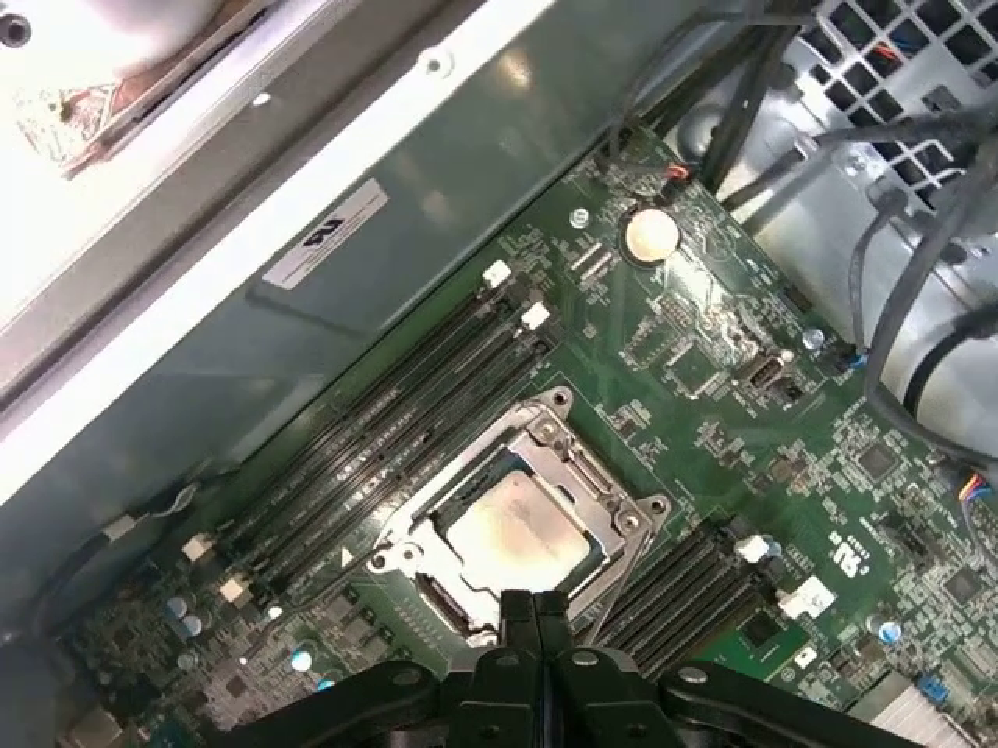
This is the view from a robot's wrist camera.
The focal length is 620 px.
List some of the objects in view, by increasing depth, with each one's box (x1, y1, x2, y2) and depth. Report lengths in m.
1. black cable: [864, 136, 998, 466]; 0.166 m
2. black cable: [27, 533, 112, 640]; 0.184 m
3. black memory slot: [608, 558, 730, 653]; 0.232 m
4. black memory slot: [638, 583, 759, 679]; 0.232 m
5. black memory slot: [267, 329, 516, 566]; 0.235 m
6. black memory slot: [229, 295, 493, 539]; 0.236 m
7. green motherboard: [62, 157, 998, 748]; 0.237 m
8. black memory slot: [243, 316, 507, 561]; 0.237 m
9. black cable: [240, 544, 391, 664]; 0.238 m
10. black cable: [903, 302, 998, 418]; 0.242 m
11. black cable: [697, 26, 800, 193]; 0.245 m
12. black cable: [848, 189, 908, 355]; 0.247 m
13. black cable: [722, 148, 806, 212]; 0.251 m

